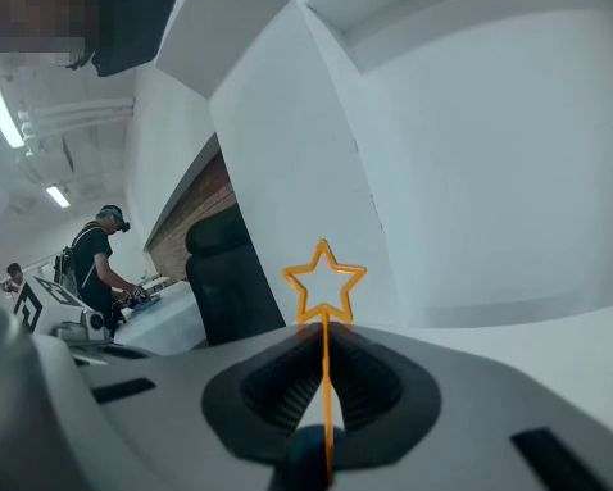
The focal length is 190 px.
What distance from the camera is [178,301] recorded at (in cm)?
114.2

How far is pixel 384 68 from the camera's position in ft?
1.057

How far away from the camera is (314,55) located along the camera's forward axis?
0.257m

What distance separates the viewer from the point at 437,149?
33.0 cm

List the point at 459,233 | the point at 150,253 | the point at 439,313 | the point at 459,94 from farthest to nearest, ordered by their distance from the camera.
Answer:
1. the point at 150,253
2. the point at 439,313
3. the point at 459,233
4. the point at 459,94

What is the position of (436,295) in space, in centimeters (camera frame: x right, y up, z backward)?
(34.6, -14.1, -44.9)

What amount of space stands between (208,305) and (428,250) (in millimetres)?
900

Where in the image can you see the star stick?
(325, 392)

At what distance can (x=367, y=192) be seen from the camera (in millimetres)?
301

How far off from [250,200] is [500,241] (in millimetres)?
626

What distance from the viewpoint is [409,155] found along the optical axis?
0.373 meters

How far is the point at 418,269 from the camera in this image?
0.433 metres

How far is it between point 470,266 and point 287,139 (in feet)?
1.667

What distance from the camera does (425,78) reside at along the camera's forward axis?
0.283m

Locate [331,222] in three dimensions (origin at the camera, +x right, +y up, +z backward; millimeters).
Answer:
(48, 45, -369)

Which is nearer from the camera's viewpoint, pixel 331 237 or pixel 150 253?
pixel 331 237

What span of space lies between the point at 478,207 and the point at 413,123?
0.774ft

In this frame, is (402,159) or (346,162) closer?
(346,162)
